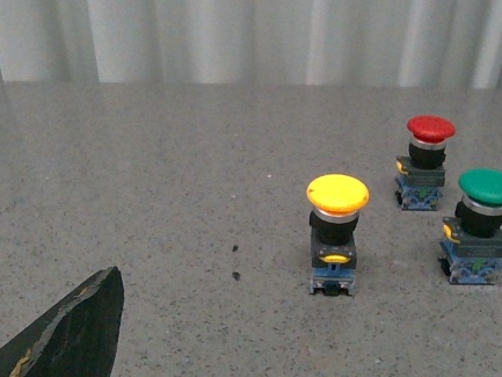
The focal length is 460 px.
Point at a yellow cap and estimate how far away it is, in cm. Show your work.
Position in the image: (337, 194)
Edges: (307, 194), (369, 194)
Size in the image = 369 - 307 = 62 px
Physical size ~ 3.8 cm
Distance from the camera = focal length * physical size / size in the image = 460 * 3.8 / 62 = 28.2 cm
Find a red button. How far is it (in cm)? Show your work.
Position in the image: (428, 128)
Edges: (409, 129), (455, 129)
Size in the image = 455 - 409 = 46 px
Physical size ~ 3.5 cm
Distance from the camera = focal length * physical size / size in the image = 460 * 3.5 / 46 = 35.0 cm
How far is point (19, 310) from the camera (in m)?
0.299
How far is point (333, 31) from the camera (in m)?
0.669
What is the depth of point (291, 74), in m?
0.713
